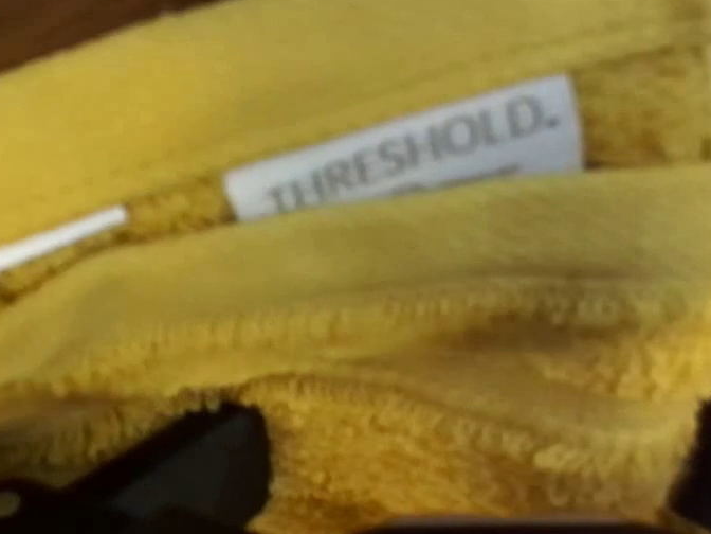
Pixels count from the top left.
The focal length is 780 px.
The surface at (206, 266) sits 11.1 cm from the camera.
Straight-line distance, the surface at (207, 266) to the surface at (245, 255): 0.6 cm.
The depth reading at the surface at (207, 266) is 11.1 cm.
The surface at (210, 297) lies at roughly 11.2 cm from the camera.
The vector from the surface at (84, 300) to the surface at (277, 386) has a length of 3.2 cm.
